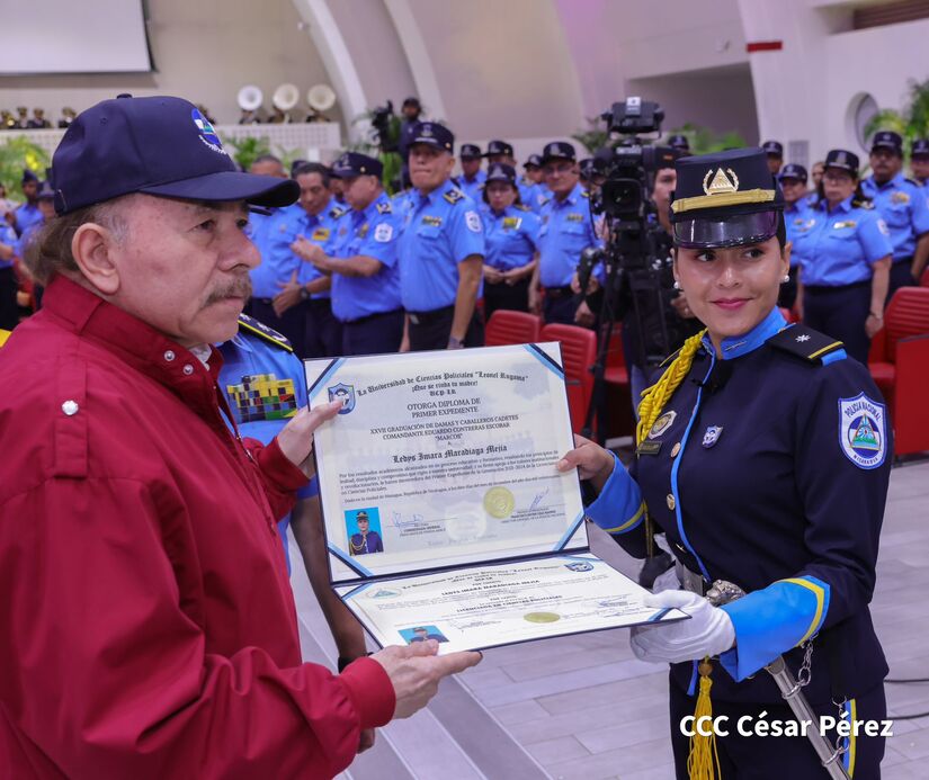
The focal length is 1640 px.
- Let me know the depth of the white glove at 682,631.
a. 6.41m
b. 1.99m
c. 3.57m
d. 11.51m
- b.
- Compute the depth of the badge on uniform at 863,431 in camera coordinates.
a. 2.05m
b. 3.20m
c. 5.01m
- a.
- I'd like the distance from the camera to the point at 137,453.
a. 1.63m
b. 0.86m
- a.
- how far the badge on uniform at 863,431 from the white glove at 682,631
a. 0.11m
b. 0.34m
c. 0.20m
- b.
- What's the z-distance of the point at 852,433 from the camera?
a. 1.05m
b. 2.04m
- b.
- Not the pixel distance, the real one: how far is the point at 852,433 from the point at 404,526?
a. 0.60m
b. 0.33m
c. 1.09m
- a.
